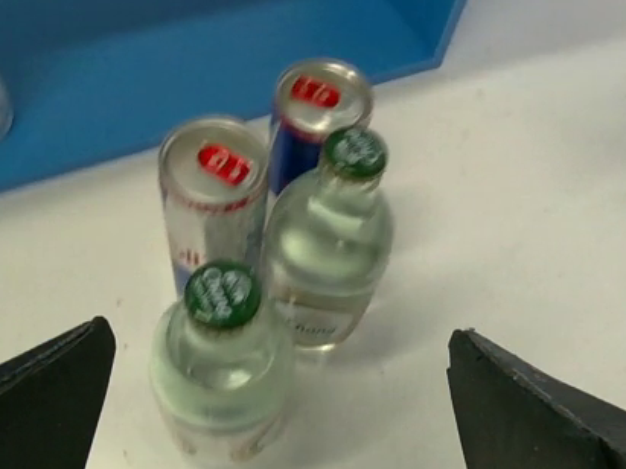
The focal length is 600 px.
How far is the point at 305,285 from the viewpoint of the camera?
291mm

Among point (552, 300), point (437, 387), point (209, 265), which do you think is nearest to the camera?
point (209, 265)

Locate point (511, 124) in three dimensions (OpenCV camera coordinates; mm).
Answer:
(166, -92, 509)

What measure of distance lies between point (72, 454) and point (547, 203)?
1.390 ft

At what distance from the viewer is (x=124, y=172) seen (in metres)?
0.427

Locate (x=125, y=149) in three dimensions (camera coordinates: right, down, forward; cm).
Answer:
(-13.5, -6.0, 42.9)

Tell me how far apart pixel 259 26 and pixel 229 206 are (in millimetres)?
292

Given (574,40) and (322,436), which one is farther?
(574,40)

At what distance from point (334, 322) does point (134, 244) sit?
15.7 centimetres

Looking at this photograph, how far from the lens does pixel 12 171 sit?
40.3 centimetres

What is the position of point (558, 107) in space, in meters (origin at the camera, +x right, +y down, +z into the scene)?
(0.213, -0.110, 0.528)

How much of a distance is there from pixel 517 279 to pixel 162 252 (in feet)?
0.819

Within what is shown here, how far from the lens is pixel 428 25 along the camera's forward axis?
1.683ft

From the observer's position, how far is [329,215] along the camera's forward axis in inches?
10.50

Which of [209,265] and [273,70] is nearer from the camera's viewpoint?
[209,265]

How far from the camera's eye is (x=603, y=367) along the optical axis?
40.0cm

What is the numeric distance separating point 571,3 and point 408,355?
43.3 centimetres

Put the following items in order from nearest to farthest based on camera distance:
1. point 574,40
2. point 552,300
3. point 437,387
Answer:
point 437,387, point 552,300, point 574,40

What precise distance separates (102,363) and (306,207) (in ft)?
0.479

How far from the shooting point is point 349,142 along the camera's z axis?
249 millimetres

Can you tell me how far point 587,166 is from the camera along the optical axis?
0.496 meters

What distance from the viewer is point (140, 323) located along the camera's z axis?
369mm
